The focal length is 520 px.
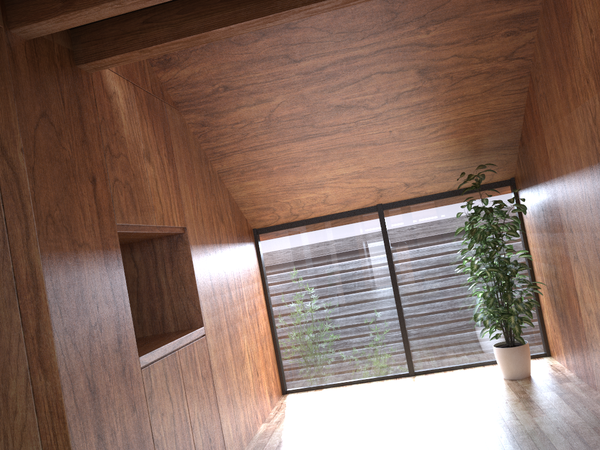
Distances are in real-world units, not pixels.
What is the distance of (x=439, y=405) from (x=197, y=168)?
7.97 ft

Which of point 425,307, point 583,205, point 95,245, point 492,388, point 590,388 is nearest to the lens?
point 95,245

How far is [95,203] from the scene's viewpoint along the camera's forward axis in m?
2.33

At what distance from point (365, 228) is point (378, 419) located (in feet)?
5.65

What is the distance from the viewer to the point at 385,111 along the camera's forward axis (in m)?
3.72

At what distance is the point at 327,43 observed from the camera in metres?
3.21

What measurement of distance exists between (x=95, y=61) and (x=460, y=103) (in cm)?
246

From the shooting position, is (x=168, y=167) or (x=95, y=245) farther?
(x=168, y=167)

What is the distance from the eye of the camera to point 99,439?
2.04 metres

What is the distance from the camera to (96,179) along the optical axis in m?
2.38

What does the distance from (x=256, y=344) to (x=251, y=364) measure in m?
0.26

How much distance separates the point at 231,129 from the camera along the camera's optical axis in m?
3.76

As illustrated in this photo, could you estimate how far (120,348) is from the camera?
7.57ft

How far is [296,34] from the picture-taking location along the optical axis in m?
3.14

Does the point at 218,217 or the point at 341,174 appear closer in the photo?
the point at 218,217

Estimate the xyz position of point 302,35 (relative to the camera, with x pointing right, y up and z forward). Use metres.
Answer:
(-0.04, 1.17, 3.15)

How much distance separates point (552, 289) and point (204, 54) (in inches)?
121

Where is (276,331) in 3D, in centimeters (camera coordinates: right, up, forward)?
(-30, -97, 486)

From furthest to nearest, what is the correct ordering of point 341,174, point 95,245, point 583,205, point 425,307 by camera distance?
1. point 425,307
2. point 341,174
3. point 583,205
4. point 95,245

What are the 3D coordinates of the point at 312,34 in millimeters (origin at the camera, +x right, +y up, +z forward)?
(25, 1170, 3148)

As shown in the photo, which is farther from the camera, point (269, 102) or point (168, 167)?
point (269, 102)

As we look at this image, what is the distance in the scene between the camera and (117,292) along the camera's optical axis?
2.37m

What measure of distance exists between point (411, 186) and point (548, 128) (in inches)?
52.6
